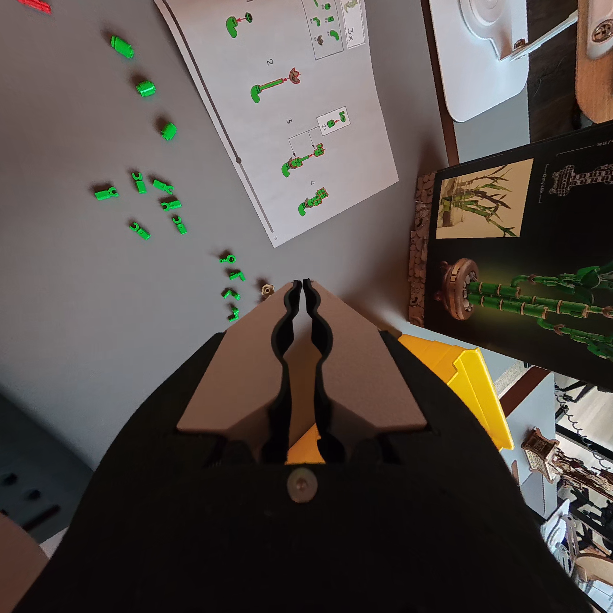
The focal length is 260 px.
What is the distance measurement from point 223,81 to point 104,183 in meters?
0.125

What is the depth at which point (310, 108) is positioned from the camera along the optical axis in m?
0.245

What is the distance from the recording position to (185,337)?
242 mm

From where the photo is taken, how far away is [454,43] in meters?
0.293

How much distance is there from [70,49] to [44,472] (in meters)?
0.305

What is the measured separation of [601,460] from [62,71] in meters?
4.787

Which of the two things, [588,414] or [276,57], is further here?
[588,414]

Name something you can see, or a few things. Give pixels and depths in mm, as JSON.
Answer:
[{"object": "grey table", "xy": [83, 315], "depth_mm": 205}, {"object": "yellow bin", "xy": [471, 374], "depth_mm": 310}, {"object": "open manual", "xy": [298, 109], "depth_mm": 240}, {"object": "dark set box", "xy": [517, 248], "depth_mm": 234}]

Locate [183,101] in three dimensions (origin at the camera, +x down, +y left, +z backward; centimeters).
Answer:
(-16.1, 9.7, -20.3)

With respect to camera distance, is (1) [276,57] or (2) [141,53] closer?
(2) [141,53]

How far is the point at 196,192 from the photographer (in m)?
0.220

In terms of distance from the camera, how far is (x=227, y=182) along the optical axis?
22.8 centimetres

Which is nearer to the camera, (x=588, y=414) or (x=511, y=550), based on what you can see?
(x=511, y=550)

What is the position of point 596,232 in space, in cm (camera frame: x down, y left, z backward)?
(-5.4, -21.3, -18.9)

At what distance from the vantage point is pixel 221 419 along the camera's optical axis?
0.067 m

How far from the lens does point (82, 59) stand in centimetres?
17.4

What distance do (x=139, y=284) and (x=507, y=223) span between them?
13.09 inches

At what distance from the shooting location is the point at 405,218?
323mm
